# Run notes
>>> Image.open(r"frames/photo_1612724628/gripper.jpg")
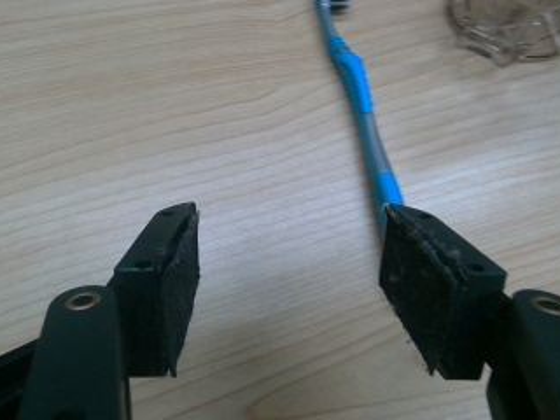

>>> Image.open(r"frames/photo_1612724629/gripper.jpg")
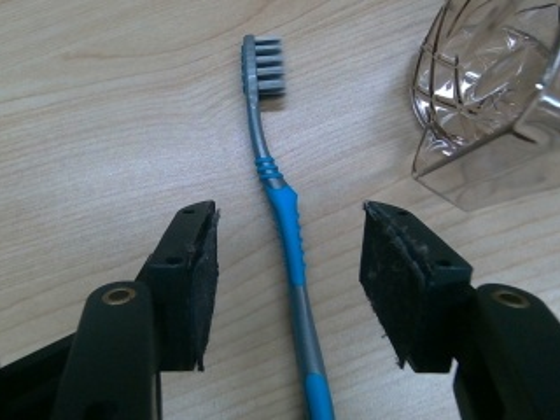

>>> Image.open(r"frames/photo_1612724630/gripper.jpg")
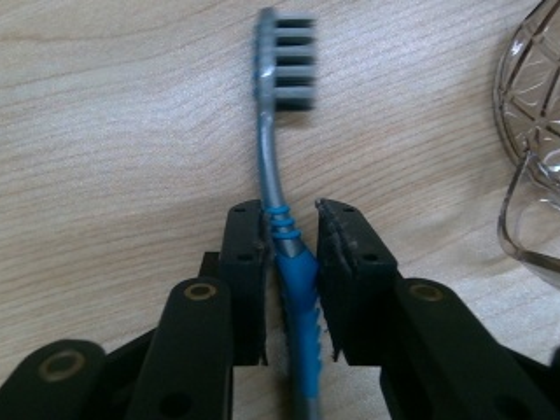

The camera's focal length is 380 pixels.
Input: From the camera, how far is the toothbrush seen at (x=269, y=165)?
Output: 104mm
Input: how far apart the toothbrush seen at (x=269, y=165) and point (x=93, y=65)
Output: 62mm
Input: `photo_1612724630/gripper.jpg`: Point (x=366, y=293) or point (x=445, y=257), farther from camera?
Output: point (x=445, y=257)
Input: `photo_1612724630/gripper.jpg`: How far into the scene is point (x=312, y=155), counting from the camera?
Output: 114mm
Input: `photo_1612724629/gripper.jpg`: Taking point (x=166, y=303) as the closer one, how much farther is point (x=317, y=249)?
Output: 84mm
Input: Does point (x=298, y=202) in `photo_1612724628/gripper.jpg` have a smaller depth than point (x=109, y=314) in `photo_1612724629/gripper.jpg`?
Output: no
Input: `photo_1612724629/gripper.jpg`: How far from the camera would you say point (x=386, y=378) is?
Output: 144mm
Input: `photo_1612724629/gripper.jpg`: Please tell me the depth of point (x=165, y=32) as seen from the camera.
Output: 169mm
